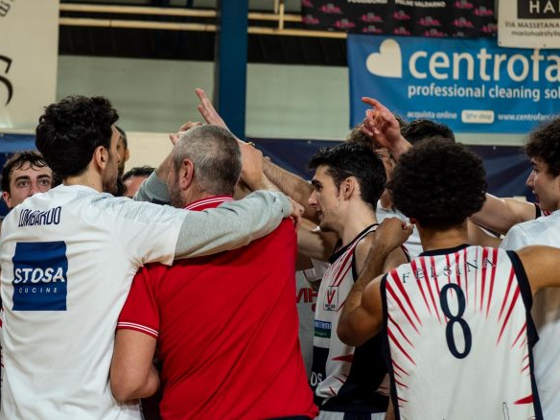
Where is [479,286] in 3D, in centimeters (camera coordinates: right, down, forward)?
(61, 23, 267)

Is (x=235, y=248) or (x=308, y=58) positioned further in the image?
(x=308, y=58)

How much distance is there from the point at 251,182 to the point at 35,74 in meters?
4.35

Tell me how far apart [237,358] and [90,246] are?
580 millimetres

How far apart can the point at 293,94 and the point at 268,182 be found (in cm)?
724

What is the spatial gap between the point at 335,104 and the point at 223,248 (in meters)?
8.23

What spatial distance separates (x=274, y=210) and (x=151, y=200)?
92cm

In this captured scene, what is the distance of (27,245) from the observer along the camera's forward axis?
2868 millimetres

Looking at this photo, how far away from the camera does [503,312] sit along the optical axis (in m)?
2.66

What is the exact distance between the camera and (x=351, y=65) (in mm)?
7633

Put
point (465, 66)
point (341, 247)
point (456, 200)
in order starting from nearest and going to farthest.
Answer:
point (456, 200)
point (341, 247)
point (465, 66)

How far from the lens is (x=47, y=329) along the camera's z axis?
2818mm

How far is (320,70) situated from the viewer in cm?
1084

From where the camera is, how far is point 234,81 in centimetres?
729

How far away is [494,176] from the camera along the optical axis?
25.1 ft

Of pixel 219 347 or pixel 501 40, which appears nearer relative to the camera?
pixel 219 347

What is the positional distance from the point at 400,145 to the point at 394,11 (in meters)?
4.40

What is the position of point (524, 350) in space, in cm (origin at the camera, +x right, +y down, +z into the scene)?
(74, 43, 268)

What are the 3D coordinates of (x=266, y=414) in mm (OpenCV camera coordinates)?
(-44, 647, 2790)

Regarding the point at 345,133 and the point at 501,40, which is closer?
the point at 501,40

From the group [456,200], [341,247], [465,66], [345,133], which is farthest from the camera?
[345,133]

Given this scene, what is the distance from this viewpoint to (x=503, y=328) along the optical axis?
8.74 feet

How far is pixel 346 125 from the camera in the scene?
10850 mm
